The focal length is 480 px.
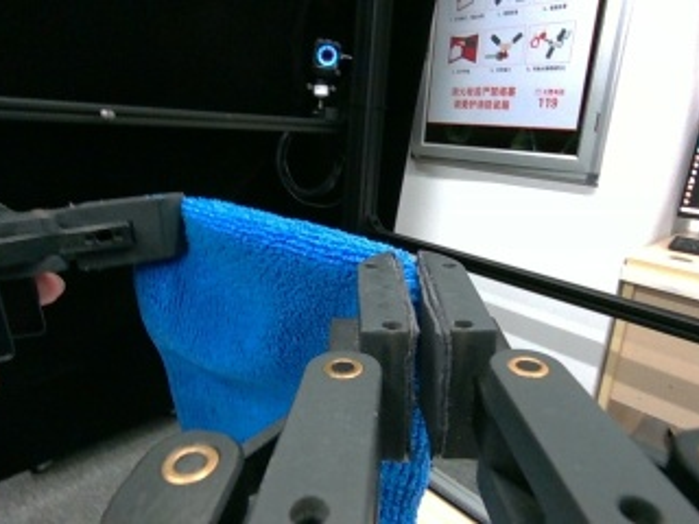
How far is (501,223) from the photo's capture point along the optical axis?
4.706ft

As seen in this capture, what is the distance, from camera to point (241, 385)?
18.4 centimetres

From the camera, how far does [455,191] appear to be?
5.031ft

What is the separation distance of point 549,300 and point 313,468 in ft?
4.775

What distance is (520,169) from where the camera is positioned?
136.3 cm

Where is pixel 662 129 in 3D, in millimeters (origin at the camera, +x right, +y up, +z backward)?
(850, 359, -1252)

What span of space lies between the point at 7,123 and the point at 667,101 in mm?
1552

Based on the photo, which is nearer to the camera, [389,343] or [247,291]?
[389,343]

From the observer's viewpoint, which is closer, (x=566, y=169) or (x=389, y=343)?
(x=389, y=343)

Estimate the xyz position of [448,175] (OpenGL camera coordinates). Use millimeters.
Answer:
(326, 282, -1544)

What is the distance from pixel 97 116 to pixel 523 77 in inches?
42.26

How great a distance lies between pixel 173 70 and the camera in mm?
1138

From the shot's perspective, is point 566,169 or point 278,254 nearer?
point 278,254

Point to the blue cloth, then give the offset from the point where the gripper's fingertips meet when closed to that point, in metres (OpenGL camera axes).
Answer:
(252, 317), offset (-0.047, -0.013, -0.059)

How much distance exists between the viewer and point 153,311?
0.194m

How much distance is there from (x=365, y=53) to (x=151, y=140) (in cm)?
62.5

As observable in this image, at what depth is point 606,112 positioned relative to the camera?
1162 millimetres

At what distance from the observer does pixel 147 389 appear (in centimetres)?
144.5
